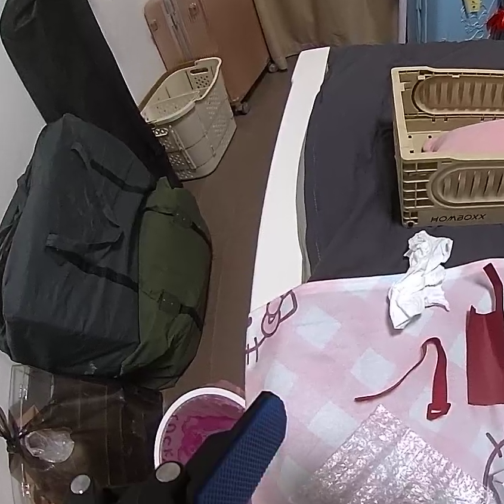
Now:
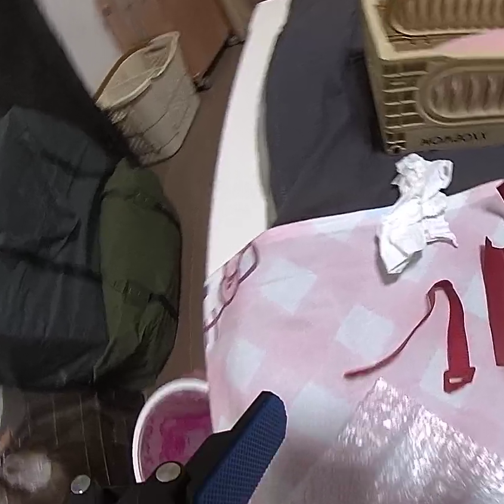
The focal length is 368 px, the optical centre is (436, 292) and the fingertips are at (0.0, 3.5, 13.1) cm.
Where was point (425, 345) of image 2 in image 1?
[416, 384]
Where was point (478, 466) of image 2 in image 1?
[445, 477]
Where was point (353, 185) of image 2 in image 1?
[375, 251]
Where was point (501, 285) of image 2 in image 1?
[479, 343]
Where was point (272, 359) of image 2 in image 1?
[303, 382]
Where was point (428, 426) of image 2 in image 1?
[412, 443]
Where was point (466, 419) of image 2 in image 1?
[441, 441]
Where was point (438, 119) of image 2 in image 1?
[445, 204]
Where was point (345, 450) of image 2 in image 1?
[349, 453]
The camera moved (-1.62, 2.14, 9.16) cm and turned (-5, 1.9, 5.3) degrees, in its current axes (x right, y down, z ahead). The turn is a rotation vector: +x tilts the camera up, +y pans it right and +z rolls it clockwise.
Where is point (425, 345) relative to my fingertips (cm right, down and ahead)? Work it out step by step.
In image 1: (416, 384)
Lens distortion: small
Without the rotation = (416, 384) rotated by (5, -1.9, -5.3) degrees = (411, 353)
Shift in x = 411 - 425 = -14 px
Pixels from centre = 411 - 436 = -25 px
Depth = (focal length * move right - pixels from centre * move ahead) / shift = (368 * (-1.62) - (-25) * 9.16) / (-14) = (-596.16 - (-229)) / (-14) = -367.16 / (-14) = 26.2 cm
Right of the camera = (x - centre x) * depth / focal length = (425 - 436) * 26.2 / 368 = -0.8 cm
Down from the camera = (y - centre y) * depth / focal length = (345 - 292) * 26.2 / 368 = 3.8 cm
Offset = (right, down, depth) - fingertips = (-0.8, 3.8, 26.2) - (0.0, 3.5, 13.1) = (-0.8, 0.3, 13.1) cm
Is that point where the fingertips would close? no
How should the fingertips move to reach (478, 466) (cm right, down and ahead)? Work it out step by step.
In image 1: (445, 477)
Lens distortion: noticeable, but triangulation still works here
Without the rotation = (445, 477) rotated by (5, -1.9, -5.3) degrees = (448, 437)
Shift in x = 448 - 478 = -30 px
Pixels from centre = 448 - 436 = 12 px
Depth = (focal length * move right - pixels from centre * move ahead) / shift = (368 * (-1.62) - 12 * 9.16) / (-30) = (-596.16 - 109.92) / (-30) = -706.08 / (-30) = 23.5 cm
Right of the camera: about 2.9 cm
Down from the camera: about 12.1 cm
Offset = (right, down, depth) - fingertips = (2.9, 12.1, 23.5) - (0.0, 3.5, 13.1) = (2.9, 8.6, 10.4) cm
Is that point where the fingertips would close? no
